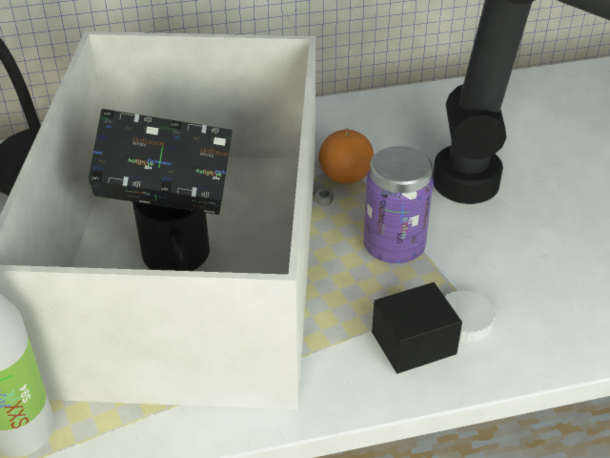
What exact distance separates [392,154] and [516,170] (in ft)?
0.772

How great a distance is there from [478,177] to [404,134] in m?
0.155

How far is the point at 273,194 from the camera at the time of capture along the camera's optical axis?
1049mm

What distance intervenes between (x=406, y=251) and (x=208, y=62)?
1.023 feet

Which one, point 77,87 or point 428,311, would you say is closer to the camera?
point 428,311

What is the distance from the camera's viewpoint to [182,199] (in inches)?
34.41

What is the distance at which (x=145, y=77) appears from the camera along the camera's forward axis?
103.1 cm

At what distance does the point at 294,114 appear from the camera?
3.461ft

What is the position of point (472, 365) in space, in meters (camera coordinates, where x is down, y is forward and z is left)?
(0.132, 0.862, -0.162)

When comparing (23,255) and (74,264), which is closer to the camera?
(23,255)

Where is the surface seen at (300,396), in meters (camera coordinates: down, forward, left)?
(0.157, 0.836, 0.004)

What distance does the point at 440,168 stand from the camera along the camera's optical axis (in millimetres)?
1034

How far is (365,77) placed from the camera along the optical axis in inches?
54.51

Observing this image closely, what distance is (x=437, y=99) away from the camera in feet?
3.936

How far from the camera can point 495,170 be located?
1.030 meters

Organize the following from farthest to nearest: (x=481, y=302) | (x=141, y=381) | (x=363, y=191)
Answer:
(x=363, y=191), (x=481, y=302), (x=141, y=381)

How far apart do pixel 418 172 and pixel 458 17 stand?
21.17 inches

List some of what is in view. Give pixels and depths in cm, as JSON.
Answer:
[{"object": "nut", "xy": [324, 197], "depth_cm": 104.9}, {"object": "box", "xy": [416, 327], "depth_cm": 83.3}]
